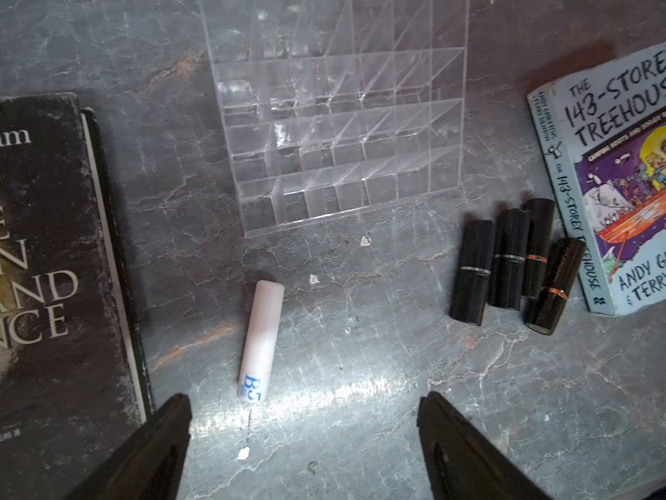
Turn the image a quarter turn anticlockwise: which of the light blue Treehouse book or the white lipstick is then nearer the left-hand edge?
the light blue Treehouse book
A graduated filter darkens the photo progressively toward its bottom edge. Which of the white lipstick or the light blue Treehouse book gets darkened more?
the white lipstick
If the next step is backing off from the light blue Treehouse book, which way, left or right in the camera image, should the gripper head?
left
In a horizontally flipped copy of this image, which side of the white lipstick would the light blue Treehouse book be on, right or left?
left
